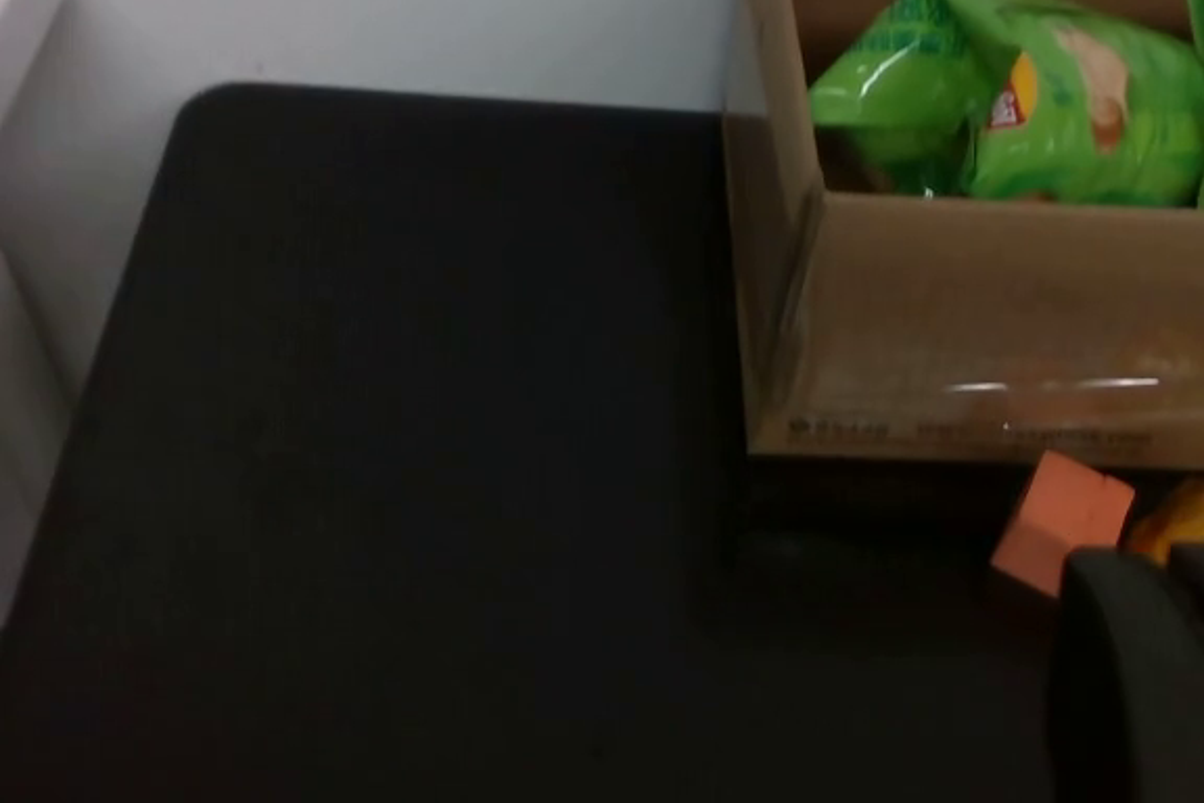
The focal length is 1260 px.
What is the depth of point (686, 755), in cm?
43.8
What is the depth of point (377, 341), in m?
0.553
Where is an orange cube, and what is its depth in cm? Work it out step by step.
Pixel: (1071, 509)
Edges: (1037, 586), (1092, 472)
Size in the image = √((1092 - 1037)² + (586 - 472)²) = 127 px
True size ≈ 5.0 cm
Distance = focal length · true size / size in the image = 1260 · 5.0 / 127 = 49.6 cm
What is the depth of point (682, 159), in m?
0.655
